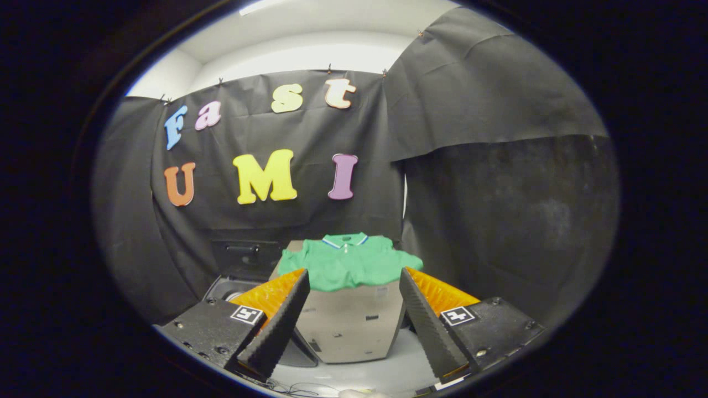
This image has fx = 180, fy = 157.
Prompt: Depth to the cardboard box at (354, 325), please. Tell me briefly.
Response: Maybe 46.4 cm.

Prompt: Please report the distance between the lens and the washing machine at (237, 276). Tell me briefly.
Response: About 63.7 cm.

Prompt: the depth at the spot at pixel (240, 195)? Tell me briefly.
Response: About 85.4 cm.

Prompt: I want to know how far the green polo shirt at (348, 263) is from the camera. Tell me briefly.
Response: Around 47.8 cm.

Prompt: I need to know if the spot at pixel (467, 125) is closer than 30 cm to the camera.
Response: no

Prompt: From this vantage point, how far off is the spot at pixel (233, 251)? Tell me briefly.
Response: Close to 65.0 cm.

